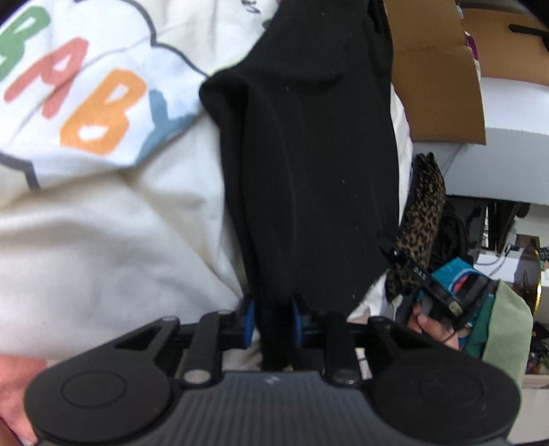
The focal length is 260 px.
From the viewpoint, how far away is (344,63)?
0.215 m

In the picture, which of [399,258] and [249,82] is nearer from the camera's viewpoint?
[249,82]

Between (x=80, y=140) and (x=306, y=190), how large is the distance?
160 mm

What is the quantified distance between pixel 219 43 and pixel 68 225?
0.435 ft

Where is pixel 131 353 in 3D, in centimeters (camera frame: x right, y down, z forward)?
(-4.2, 3.3, 6.3)

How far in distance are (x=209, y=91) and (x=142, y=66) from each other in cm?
3.9

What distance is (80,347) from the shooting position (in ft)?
0.258

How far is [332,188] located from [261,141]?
11.6 centimetres

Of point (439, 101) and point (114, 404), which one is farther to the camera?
point (439, 101)

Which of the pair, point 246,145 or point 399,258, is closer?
point 246,145

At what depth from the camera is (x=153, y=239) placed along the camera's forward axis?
10.4cm

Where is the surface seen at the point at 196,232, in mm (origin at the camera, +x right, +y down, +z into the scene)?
(-37, -6, 121)

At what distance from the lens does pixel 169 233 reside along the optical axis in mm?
111

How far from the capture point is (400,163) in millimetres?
460

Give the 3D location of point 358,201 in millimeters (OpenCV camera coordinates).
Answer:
(97, -47, 272)

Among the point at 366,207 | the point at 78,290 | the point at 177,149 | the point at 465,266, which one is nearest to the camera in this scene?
the point at 78,290

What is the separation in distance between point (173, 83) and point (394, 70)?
0.569 metres

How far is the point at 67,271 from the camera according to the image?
7.5 cm

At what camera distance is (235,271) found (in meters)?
0.149

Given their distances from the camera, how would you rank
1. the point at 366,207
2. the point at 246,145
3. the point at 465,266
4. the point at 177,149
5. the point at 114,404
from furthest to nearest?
1. the point at 465,266
2. the point at 366,207
3. the point at 246,145
4. the point at 177,149
5. the point at 114,404

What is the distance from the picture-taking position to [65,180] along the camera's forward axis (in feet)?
0.229

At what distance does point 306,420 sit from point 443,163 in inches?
29.17

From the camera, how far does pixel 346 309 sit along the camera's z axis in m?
0.268
